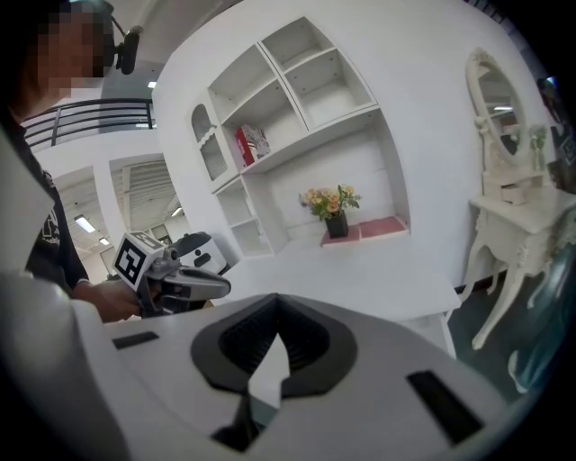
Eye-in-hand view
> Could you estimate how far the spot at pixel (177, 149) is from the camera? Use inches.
47.0
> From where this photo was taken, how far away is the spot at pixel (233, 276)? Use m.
0.734
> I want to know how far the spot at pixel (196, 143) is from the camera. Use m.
0.723
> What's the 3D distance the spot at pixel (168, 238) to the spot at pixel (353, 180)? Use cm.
764.8
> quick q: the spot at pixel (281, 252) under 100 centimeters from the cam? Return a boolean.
True
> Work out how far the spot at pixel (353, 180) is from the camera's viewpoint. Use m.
0.670
